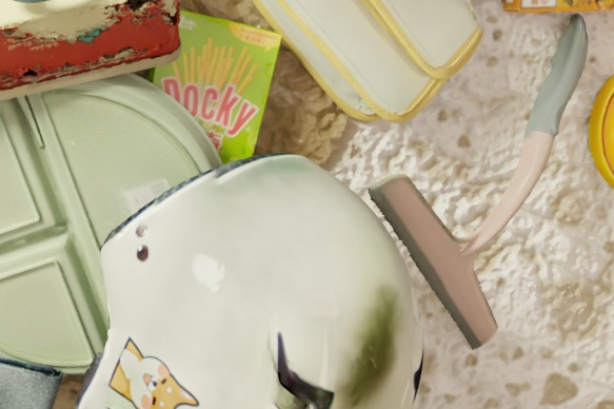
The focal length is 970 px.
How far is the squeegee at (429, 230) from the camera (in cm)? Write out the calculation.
Endpoints: (373, 203), (585, 23)
True size ≈ 20.5 cm
Apparent size = √((585 − 373)² + (203 − 23)²) = 278 px
Depth = focal length × true size / apparent size = 970 × 20.5 / 278 = 71.5 cm
